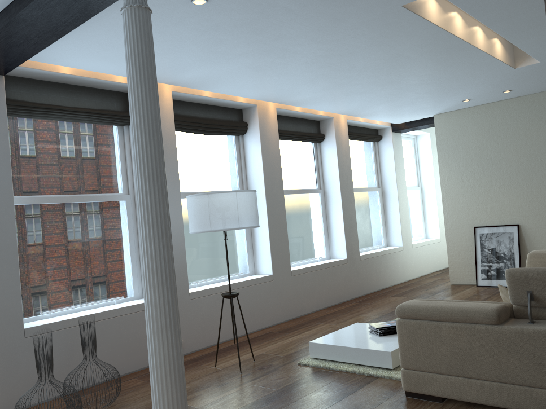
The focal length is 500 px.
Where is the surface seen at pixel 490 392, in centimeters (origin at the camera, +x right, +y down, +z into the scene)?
(145, 126, 334)

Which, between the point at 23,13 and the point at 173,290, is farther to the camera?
the point at 23,13

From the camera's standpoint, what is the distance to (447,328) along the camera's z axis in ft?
11.5

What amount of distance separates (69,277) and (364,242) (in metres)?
5.65

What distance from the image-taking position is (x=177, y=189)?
5.69m

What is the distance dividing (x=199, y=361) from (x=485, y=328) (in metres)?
3.04

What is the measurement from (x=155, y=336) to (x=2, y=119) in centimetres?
287

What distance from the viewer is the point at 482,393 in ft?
11.1

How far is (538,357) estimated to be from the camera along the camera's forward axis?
10.3 ft

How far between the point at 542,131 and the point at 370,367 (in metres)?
5.28

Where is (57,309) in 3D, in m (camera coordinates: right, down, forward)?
(-2.09, 1.02, 4.83)

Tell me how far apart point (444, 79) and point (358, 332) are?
3.43 metres

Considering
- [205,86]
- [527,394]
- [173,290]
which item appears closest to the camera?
[173,290]

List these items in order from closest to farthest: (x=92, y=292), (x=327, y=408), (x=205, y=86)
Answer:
1. (x=327, y=408)
2. (x=92, y=292)
3. (x=205, y=86)

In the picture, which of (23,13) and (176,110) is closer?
(23,13)

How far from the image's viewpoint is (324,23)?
164 inches

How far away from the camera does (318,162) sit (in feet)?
27.6

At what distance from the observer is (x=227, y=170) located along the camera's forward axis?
683cm

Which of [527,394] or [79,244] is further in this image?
[79,244]

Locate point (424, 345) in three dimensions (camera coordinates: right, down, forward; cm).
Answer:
(110, 102, 363)

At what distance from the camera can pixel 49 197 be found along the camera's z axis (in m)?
4.92

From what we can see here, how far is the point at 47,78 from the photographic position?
4877 millimetres

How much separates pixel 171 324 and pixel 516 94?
7.09 metres
